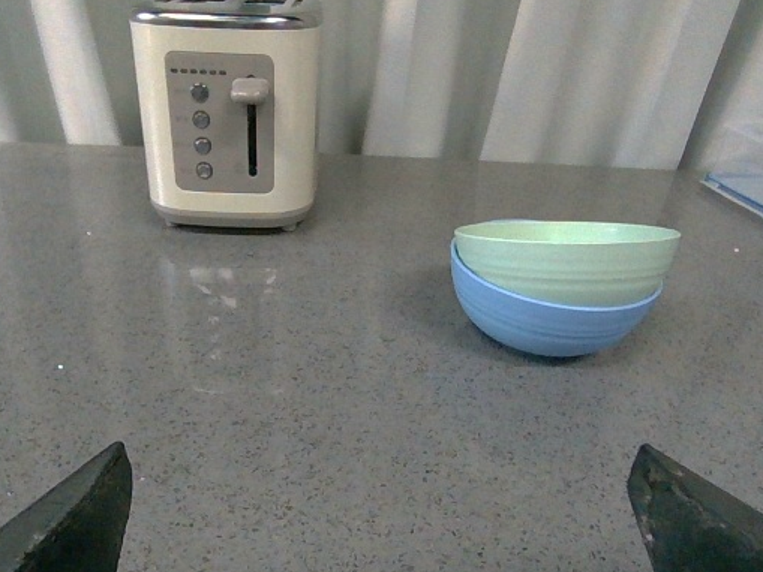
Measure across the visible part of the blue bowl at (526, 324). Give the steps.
Physical span: about 11.2 cm
Edges: (455, 290), (634, 327)
Apparent span = sqrt((634 - 455)^2 + (327 - 290)^2) = 183 px
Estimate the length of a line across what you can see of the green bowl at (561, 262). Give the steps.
Physical span: about 12.0 cm
Edges: (463, 261), (668, 266)
Apparent span = sqrt((668 - 463)^2 + (266 - 261)^2) = 205 px
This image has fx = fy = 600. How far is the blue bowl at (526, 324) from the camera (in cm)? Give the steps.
Depth = focal length * physical span / apparent span = 600 * 11.2 / 183 = 36.7 cm
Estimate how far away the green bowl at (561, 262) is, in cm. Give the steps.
Depth = focal length * physical span / apparent span = 600 * 12.0 / 205 = 35.1 cm
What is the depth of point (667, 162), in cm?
79.2
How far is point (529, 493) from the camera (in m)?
0.295
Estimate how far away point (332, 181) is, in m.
0.693
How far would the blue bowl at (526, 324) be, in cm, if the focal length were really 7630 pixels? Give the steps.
Depth = focal length * physical span / apparent span = 7630 * 11.2 / 183 = 467.0 cm
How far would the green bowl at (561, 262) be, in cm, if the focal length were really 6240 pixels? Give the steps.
Depth = focal length * physical span / apparent span = 6240 * 12.0 / 205 = 365.3 cm
